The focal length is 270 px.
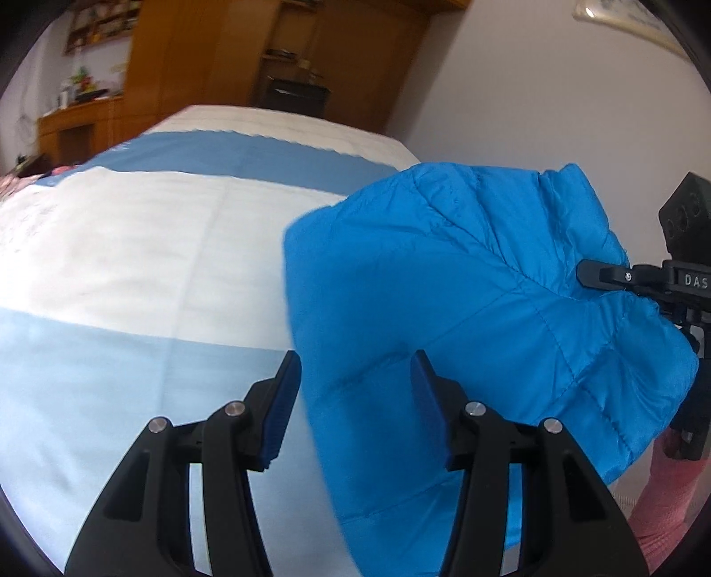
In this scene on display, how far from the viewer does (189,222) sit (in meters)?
0.317

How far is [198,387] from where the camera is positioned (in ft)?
0.619

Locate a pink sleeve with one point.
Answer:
(667, 502)

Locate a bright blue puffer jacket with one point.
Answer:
(445,275)

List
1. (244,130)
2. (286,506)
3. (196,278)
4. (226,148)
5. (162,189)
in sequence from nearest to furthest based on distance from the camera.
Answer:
1. (286,506)
2. (196,278)
3. (162,189)
4. (226,148)
5. (244,130)

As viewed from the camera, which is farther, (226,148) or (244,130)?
(244,130)

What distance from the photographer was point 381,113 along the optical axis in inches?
90.22

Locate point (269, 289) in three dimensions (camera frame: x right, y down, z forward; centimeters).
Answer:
(-9.5, -0.3, 28.8)

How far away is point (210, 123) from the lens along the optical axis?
2.095ft

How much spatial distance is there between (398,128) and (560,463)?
104.66 inches

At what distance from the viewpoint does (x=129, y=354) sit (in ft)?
0.584

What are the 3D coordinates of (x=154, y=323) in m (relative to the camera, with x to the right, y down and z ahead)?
(-0.193, 0.030, 0.209)

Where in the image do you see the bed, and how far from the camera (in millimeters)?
(133,249), 253 millimeters

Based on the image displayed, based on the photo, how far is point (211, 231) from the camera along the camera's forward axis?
319 mm

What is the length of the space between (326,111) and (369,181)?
7.111 ft

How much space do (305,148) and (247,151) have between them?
170mm

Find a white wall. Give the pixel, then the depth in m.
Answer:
(533, 89), 0.855 m

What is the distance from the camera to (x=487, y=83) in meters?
1.144

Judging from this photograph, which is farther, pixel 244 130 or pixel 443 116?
pixel 443 116

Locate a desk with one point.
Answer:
(76, 120)

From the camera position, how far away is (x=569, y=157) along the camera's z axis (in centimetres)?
77.3

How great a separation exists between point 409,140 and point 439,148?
474mm
